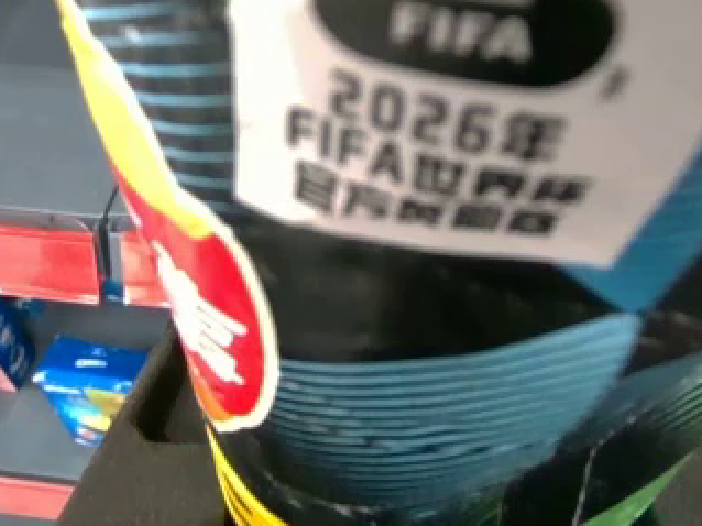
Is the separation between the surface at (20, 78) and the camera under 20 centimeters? No
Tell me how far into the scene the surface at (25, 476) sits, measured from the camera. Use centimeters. About 69.0 centimeters
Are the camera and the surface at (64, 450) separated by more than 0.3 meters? Yes
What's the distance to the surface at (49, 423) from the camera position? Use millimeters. About 715 millimeters
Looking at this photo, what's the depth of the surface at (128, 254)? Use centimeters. About 38.6 centimeters
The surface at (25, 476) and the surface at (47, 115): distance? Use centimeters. About 40.3 centimeters
